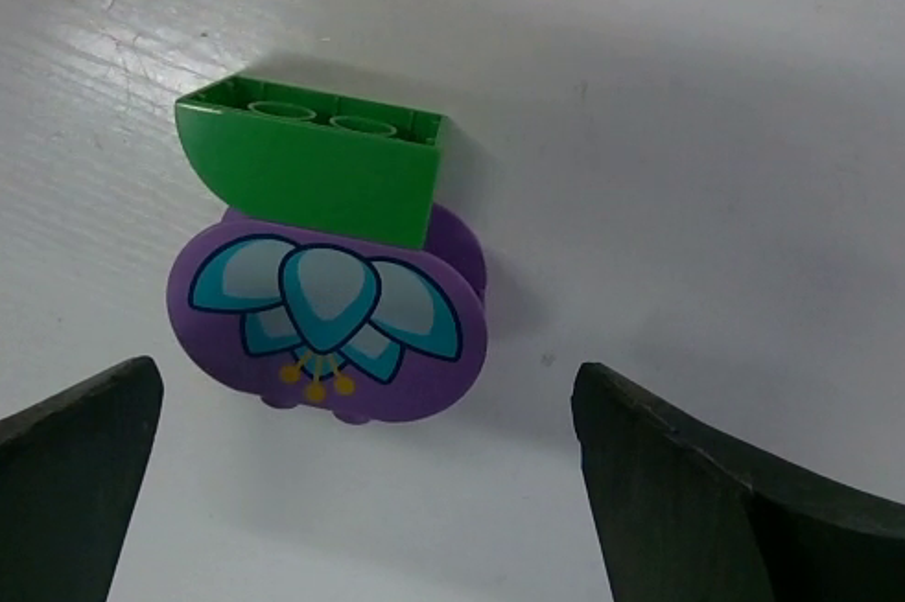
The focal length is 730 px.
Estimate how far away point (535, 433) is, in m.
0.179
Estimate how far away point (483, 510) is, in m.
0.190
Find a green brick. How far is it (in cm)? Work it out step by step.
Pixel: (314, 164)
Endpoints: (177, 132), (436, 183)
Apparent size = √((436 - 177)² + (183 - 132)²) = 264 px
True size ≈ 4.3 cm
Distance from the camera = focal length × true size / apparent size = 730 × 4.3 / 264 = 11.9 cm
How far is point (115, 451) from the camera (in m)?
0.129
